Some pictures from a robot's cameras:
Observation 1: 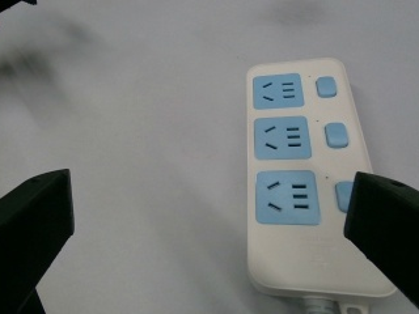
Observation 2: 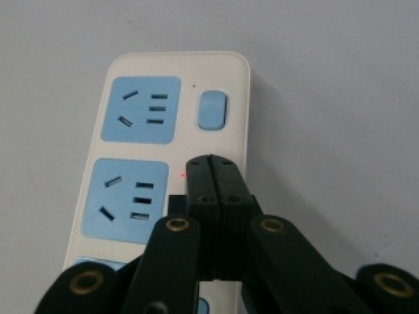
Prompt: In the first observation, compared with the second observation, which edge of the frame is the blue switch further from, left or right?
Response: Left

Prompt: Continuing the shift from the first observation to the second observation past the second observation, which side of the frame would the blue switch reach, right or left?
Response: Left

